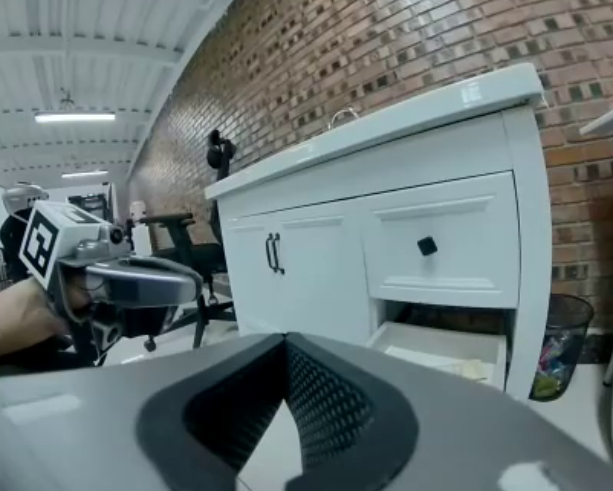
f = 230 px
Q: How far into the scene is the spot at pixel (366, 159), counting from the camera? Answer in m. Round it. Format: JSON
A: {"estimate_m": 0.45}
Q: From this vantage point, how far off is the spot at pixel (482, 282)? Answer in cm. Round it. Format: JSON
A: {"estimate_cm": 35}
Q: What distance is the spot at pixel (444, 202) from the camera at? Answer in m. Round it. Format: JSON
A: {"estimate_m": 0.36}
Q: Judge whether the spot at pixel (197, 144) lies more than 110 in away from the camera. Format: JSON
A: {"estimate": false}
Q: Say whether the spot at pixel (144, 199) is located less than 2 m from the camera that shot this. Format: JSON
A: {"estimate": false}
